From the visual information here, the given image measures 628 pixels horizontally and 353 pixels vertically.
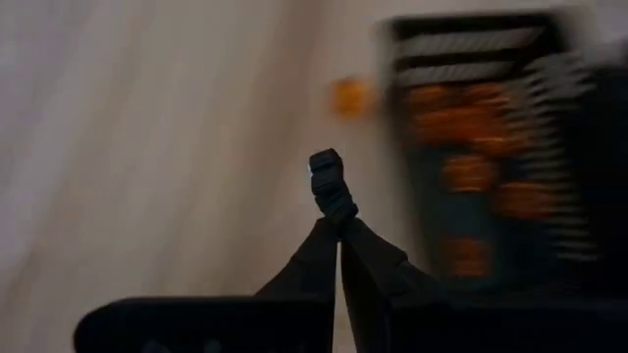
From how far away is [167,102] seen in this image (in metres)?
0.183

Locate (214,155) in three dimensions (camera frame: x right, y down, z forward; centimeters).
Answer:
(-5.7, -1.3, 17.8)

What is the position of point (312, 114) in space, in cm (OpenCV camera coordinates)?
(-0.2, -3.9, 19.2)

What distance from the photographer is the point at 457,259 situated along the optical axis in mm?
176

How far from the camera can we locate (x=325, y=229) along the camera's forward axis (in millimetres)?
93

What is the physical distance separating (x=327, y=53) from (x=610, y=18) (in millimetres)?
227

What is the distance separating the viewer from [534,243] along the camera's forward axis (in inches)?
7.26

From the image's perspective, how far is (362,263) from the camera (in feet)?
0.254

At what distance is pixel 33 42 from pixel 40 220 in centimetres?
10.6

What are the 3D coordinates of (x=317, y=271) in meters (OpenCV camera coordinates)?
(0.000, 0.019, 0.067)

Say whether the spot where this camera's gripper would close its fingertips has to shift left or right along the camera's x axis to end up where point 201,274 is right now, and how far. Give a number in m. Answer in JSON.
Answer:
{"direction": "left", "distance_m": 0.068}

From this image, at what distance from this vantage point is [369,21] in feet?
0.707

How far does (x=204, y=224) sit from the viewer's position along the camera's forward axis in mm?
168

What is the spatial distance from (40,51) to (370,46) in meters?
0.198

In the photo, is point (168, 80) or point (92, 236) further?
point (168, 80)

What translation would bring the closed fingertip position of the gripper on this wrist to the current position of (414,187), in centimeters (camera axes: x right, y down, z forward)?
(4.8, -1.4, 7.7)

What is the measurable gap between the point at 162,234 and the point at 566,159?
0.230m

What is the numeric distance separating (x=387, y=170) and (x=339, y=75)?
6.7cm

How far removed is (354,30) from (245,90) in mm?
85

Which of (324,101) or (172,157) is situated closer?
(172,157)

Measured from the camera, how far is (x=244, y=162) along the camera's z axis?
17.9 cm

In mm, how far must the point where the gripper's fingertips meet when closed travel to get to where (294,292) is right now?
53

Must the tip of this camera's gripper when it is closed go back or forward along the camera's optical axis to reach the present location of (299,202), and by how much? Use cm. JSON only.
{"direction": "forward", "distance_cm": 6.7}

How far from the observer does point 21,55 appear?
180 millimetres
